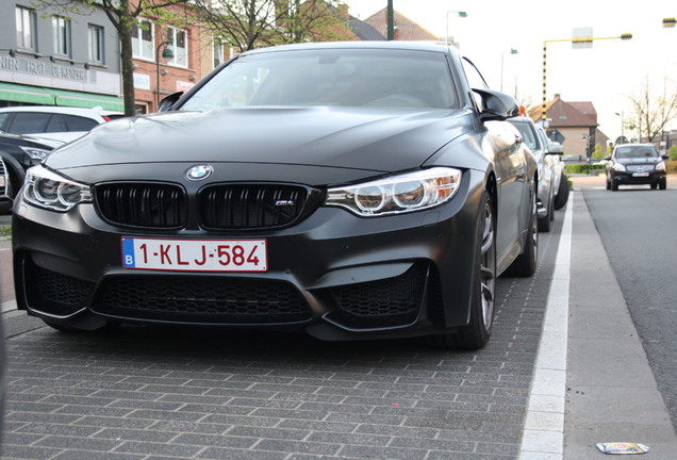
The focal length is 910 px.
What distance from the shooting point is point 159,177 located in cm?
379

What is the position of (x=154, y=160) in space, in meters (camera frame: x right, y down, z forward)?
(-0.78, -0.30, 3.89)

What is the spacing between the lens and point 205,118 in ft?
14.8

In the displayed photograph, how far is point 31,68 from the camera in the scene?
28.1 metres

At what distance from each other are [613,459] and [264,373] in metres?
1.56

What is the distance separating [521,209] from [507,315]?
93 cm

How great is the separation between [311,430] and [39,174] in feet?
6.16

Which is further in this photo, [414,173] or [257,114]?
[257,114]

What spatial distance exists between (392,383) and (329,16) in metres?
22.8

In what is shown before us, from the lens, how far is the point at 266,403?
11.2ft

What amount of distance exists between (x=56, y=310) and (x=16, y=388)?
52 centimetres

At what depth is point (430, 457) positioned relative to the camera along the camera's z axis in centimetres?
284

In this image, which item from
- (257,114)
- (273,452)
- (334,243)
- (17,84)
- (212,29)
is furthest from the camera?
(17,84)

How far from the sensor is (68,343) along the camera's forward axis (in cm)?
447

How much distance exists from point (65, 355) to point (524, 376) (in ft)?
6.84

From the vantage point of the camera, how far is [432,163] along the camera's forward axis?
386 centimetres

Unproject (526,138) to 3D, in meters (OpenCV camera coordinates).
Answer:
(2.59, -1.25, 12.56)

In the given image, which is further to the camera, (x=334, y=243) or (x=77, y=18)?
(x=77, y=18)

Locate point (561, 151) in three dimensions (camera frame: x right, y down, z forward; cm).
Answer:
(333, -117, 1362)

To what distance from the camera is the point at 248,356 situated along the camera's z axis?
13.7 feet

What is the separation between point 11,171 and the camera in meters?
11.8

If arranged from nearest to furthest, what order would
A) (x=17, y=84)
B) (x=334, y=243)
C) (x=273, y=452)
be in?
(x=273, y=452)
(x=334, y=243)
(x=17, y=84)

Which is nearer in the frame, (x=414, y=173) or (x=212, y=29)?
(x=414, y=173)
